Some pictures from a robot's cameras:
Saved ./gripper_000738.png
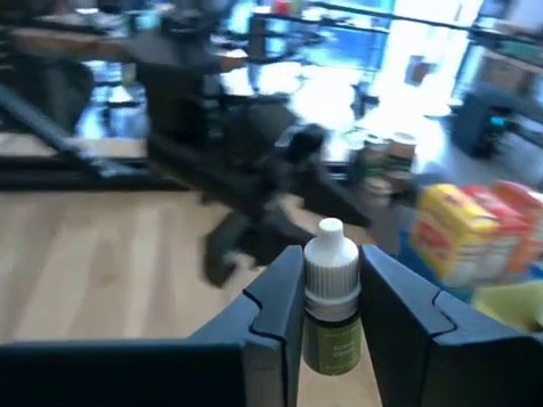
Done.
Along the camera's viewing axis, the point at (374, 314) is 8.7 centimeters out.
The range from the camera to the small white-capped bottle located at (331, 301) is 9.4 centimeters.
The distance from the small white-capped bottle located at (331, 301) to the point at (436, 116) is 407.1 centimeters.
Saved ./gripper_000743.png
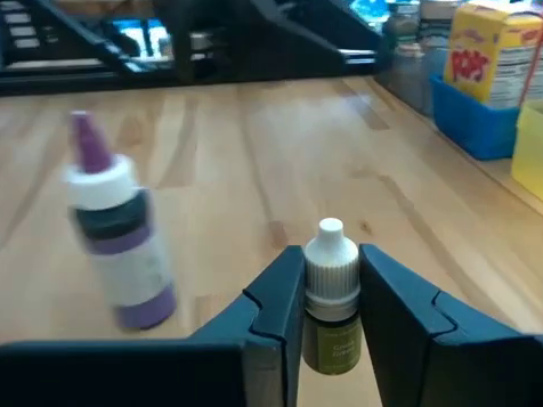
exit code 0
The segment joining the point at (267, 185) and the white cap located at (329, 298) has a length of 24.2 centimeters.
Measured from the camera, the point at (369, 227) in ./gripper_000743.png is 27.7 centimeters away.
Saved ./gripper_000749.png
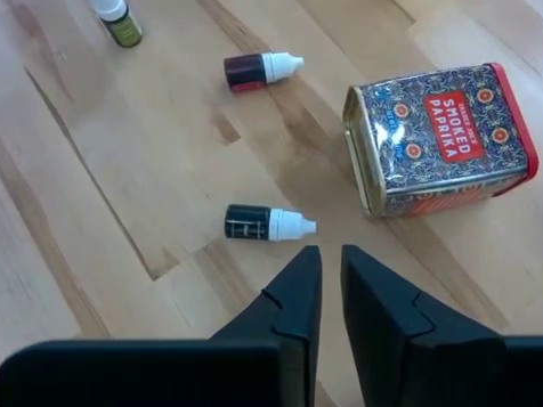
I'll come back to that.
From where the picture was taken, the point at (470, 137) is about 17.5 centimeters away.
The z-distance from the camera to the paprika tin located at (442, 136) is 17.6 centimeters.
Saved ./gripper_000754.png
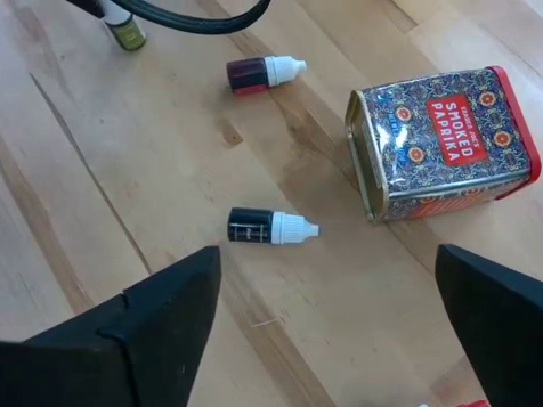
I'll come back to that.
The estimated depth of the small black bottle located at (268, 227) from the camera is 19.7 centimeters.
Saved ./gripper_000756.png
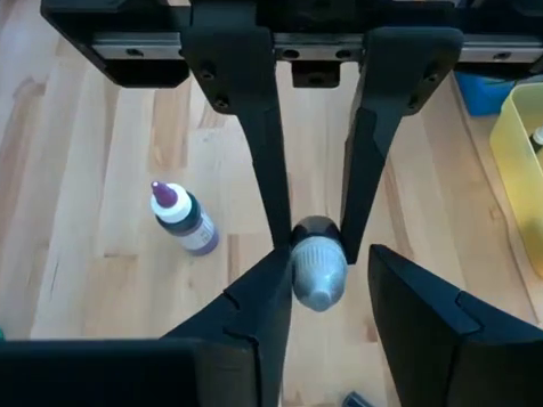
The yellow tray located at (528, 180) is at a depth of 31.4 centimeters.
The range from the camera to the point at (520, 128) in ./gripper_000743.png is 30.1 centimeters.
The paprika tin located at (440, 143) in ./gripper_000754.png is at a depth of 17.6 centimeters.
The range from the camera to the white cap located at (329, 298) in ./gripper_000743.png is 9.3 centimeters.
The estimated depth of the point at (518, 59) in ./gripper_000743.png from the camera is 30.6 centimeters.
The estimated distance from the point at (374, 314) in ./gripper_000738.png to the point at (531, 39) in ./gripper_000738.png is 407.9 centimeters.
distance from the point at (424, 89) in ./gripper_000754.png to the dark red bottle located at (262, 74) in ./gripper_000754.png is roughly 9.6 centimeters
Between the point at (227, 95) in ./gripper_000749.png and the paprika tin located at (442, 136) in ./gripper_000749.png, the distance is 13.3 centimeters.
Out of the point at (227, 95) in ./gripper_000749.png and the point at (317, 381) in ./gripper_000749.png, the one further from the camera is the point at (227, 95) in ./gripper_000749.png.
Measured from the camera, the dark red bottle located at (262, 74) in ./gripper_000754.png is 22.7 centimeters away.
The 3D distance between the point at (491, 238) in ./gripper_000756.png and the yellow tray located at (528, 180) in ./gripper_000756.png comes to 6.5 centimeters.
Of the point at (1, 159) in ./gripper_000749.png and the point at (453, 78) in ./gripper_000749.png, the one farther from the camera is the point at (1, 159) in ./gripper_000749.png.
